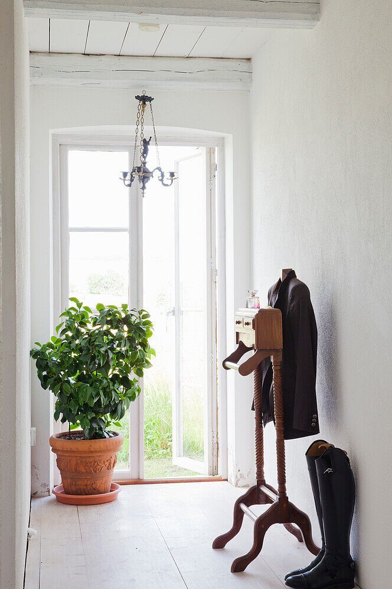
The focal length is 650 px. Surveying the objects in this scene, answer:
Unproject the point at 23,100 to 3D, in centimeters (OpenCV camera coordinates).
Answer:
(-86, -97, 324)

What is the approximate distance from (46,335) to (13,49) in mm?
2287

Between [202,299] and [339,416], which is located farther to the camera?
[202,299]

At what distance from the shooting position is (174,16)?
10.3 ft

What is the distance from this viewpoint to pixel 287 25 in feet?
10.5

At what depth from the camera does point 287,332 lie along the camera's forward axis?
3.09 meters

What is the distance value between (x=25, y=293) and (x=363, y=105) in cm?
185

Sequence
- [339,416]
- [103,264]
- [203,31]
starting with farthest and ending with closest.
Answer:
[103,264], [203,31], [339,416]

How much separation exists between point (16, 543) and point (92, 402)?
1.62m

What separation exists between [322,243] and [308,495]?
131 cm

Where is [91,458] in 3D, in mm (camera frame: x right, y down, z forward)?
(-657, 1033, 4082)

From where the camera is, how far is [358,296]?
2.74 meters

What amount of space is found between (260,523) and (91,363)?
1.55m

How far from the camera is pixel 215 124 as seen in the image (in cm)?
454

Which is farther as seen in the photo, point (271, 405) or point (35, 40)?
point (35, 40)

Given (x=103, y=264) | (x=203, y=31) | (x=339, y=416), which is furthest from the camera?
(x=103, y=264)

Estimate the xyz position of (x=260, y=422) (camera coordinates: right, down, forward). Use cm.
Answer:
(33, 64, 325)

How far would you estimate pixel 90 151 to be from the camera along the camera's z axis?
4698mm

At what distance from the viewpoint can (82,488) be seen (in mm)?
4114

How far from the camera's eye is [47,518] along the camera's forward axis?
382 centimetres

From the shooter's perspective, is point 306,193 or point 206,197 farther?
point 206,197

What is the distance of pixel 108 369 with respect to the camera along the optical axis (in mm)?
4058

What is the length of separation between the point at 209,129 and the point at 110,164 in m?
0.77
